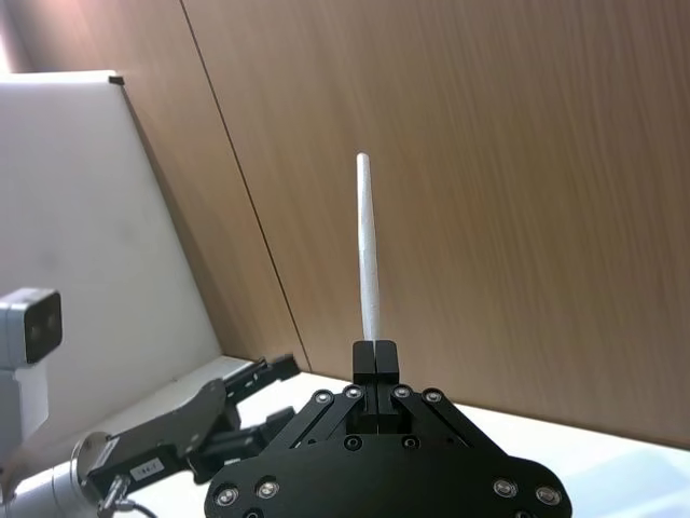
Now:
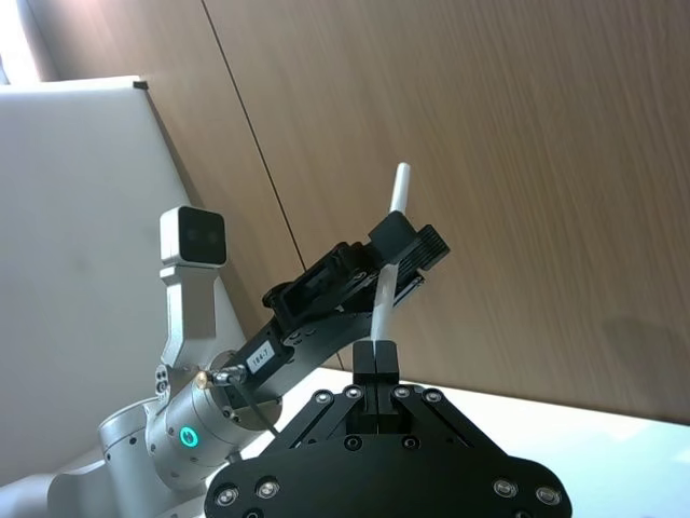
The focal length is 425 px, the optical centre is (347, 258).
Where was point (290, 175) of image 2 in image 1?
[263, 176]
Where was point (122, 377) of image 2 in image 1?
[91, 373]
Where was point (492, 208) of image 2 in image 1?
[452, 217]
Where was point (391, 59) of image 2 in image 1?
[360, 70]
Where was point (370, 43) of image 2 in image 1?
[340, 53]
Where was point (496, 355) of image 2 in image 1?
[456, 357]
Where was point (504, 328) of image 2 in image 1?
[463, 332]
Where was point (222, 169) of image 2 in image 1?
[197, 168]
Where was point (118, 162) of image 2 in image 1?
[91, 157]
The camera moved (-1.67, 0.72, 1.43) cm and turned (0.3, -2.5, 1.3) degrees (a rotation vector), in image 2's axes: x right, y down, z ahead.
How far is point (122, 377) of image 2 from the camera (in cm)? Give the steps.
Same point in image 1: (91, 373)
Lens distortion: small
Corrected for the turn = (91, 373) rotated by (-0.3, 2.5, -1.3) degrees = (118, 378)
Shift in x = 118 - 122 = -4 px, too small to triangulate
Depth by eye: about 79.0 cm
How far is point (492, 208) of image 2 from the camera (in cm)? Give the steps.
Same point in image 1: (452, 217)
Lens distortion: small
Corrected for the turn = (452, 217) rotated by (-0.3, 2.5, -1.3) degrees = (471, 216)
Shift in x = 471 - 492 = -21 px
Pixels from centre = 471 - 347 = 124 px
Depth = (focal length * move right - pixels from centre * move ahead) / shift = (425 * (-1.67) - 124 * 1.43) / (-21) = (-709.75 - 177.32) / (-21) = -887.07 / (-21) = 42.2 cm
